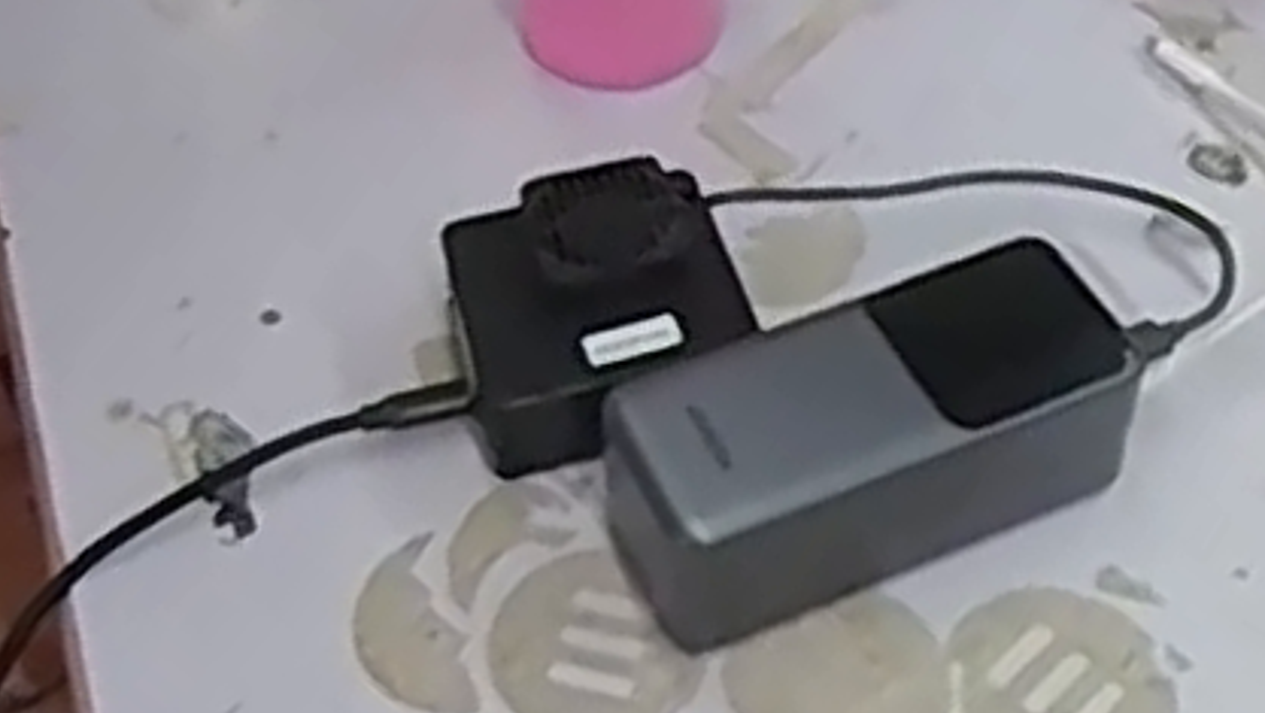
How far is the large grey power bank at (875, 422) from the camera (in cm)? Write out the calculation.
Opposite edges: (612, 544), (1134, 340)
True size ≈ 14.5 cm
Apparent size = √((1134 − 612)² + (544 − 340)²) = 560 px
Focal length ≈ 1870 px
Depth = focal length × true size ÷ apparent size = 1870 × 14.5 ÷ 560 = 48.4 cm
